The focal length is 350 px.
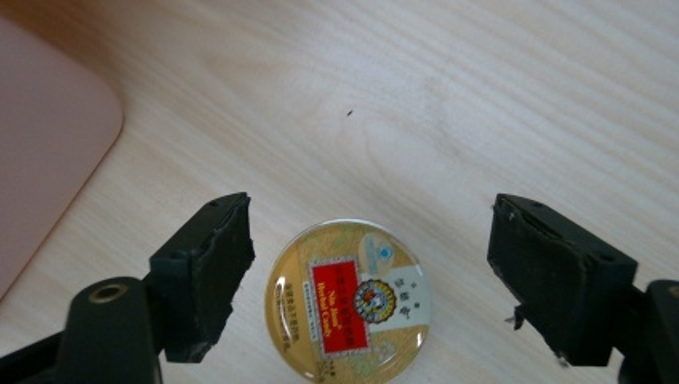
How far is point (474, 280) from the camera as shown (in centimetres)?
16.4

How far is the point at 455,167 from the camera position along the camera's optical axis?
17.0 cm

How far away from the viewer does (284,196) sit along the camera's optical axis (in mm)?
171

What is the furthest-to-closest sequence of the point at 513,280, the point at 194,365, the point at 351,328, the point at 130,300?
1. the point at 194,365
2. the point at 351,328
3. the point at 513,280
4. the point at 130,300

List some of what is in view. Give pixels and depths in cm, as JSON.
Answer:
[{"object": "round gold tin", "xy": [351, 298], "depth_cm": 14.2}]

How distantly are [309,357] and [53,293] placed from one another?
13.3cm

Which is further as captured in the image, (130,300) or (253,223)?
(253,223)

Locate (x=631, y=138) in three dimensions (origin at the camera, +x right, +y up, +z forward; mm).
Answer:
(143, 26, 169)

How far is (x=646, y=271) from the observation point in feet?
0.528

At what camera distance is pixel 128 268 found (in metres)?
0.170

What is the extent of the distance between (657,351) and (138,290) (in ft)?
0.286

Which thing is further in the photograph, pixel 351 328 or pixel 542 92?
pixel 542 92

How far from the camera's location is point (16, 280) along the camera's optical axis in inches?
6.72

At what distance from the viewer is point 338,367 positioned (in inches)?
5.53

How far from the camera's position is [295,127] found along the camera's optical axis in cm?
17.4

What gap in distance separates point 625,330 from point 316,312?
4.05 inches

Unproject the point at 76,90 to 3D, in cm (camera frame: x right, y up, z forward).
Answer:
(-10.7, 4.1, 14.1)

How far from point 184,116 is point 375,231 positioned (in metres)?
0.112
